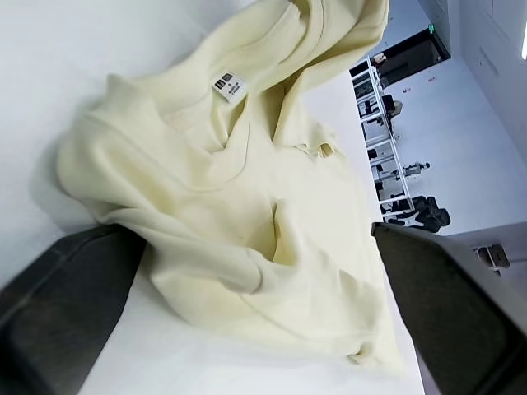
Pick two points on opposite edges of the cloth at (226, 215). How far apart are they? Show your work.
Real span ≈ 15.5 cm
Edges: (220, 26), (231, 335)
Span in pixels = √((231 - 220)² + (335 - 26)²) = 309 px
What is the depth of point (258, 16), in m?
0.14
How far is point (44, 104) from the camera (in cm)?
8.5
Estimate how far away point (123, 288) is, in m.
0.08
